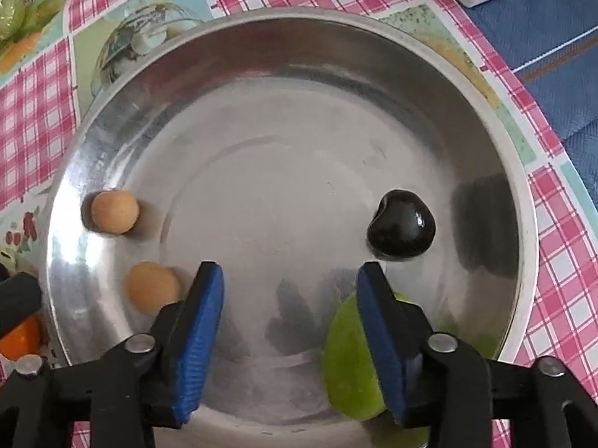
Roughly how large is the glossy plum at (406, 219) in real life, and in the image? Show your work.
Physical size ≈ 3.1 cm
Edge pixels: (387, 260), (418, 196)
Apparent size = √((418 − 387)² + (260 − 196)²) = 71 px
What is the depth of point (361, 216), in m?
0.177
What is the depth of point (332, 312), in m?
0.166
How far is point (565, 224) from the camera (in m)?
0.151
